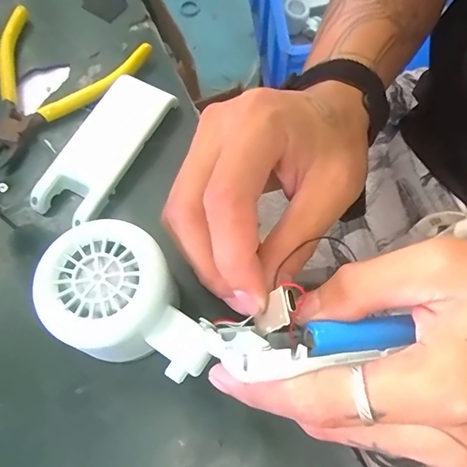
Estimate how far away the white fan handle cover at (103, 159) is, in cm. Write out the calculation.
Edges: (139, 79), (41, 215)
Real size ≈ 10.0 cm
Size in pixels = √((139 - 41)² + (215 - 79)²) = 168 px
Focal length ≈ 460 px
Depth = focal length × real size / size in pixels = 460 × 10.0 / 168 = 27.4 cm
